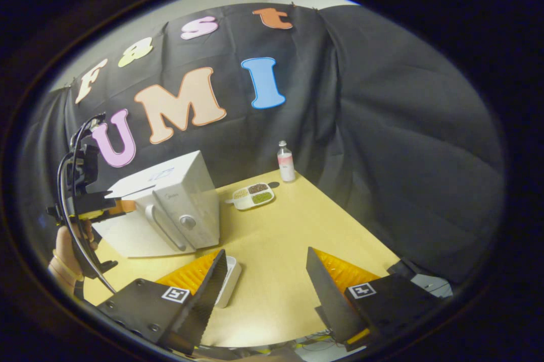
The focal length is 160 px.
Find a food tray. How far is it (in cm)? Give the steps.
Pixel: (253, 195)
Opposite edges: (232, 202), (272, 190)
Apparent span = √((272 - 232)² + (202 - 190)²) = 42 px
Real span ≈ 16.8 cm
Depth = focal length · real span / apparent span = 160 · 16.8 / 42 = 64.0 cm
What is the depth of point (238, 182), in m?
0.811
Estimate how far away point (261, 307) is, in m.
0.239
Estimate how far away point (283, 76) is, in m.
0.598
